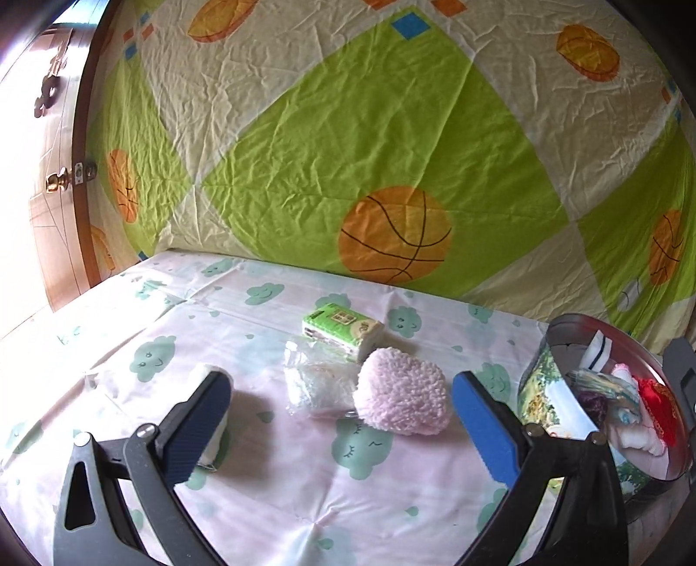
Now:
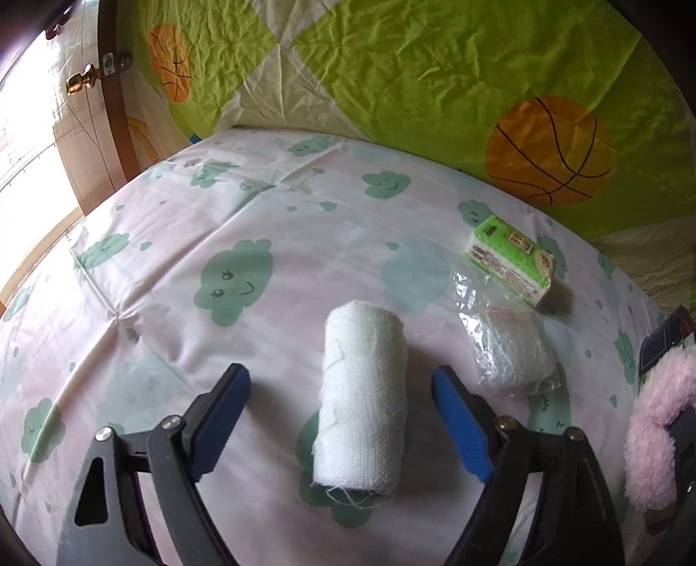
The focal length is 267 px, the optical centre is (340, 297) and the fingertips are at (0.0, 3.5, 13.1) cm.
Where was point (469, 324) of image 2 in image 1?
[286, 374]
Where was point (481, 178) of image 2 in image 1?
[345, 274]
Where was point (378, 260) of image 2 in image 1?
[237, 345]
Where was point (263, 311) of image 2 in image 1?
[166, 375]
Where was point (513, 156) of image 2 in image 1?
[361, 250]
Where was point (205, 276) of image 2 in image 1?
[137, 354]
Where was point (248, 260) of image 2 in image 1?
[161, 347]
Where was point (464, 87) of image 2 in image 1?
[313, 205]
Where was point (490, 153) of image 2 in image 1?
[343, 252]
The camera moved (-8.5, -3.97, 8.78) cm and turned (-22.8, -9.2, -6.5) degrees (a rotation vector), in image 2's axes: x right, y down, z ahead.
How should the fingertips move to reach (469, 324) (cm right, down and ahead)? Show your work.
Match in image 1: (286, 374)
Lens distortion: too large to triangulate
Estimated depth ~ 13.6 cm
Right of the camera ~ 7.2 cm
Down from the camera ~ 1.5 cm
Offset = (right, down, depth) - fingertips = (7.2, 1.5, 13.6) - (0.0, 3.5, 13.1) = (7.2, -2.0, 0.5) cm
Between the fingers? no
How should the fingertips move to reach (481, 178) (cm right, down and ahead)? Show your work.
Match in image 1: (345, 274)
Lens distortion: too large to triangulate
Estimated depth ~ 25.3 cm
Right of the camera ~ 16.3 cm
Down from the camera ~ -13.7 cm
Offset = (right, down, depth) - fingertips = (16.3, -13.7, 25.3) - (0.0, 3.5, 13.1) = (16.3, -17.2, 12.2) cm
Between the fingers? no
